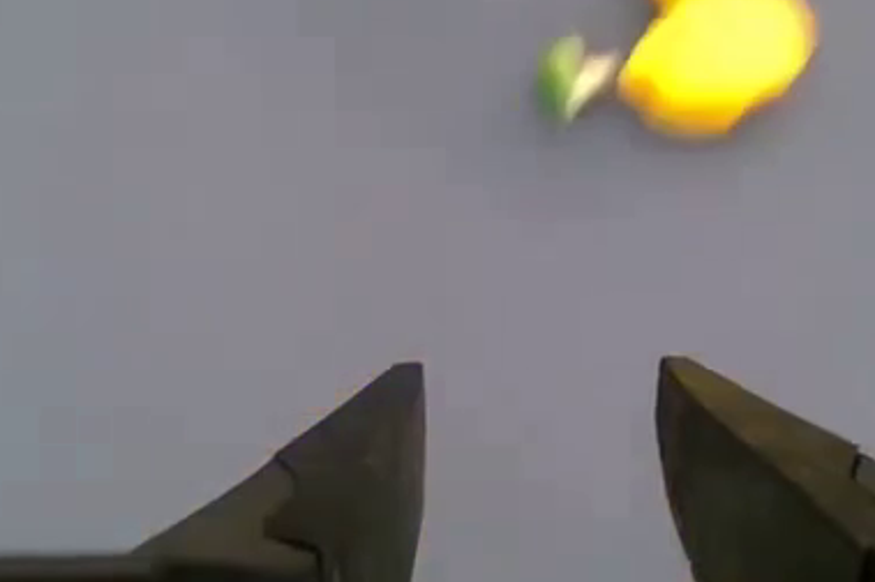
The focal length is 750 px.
### How much farther forward along the tool axis is the yellow lemon at (721, 56) than the fingertips in cm?
18.3cm.

### Does the yellow lemon at (721, 56) sit on the left-hand side of the gripper in this picture?
Nope.

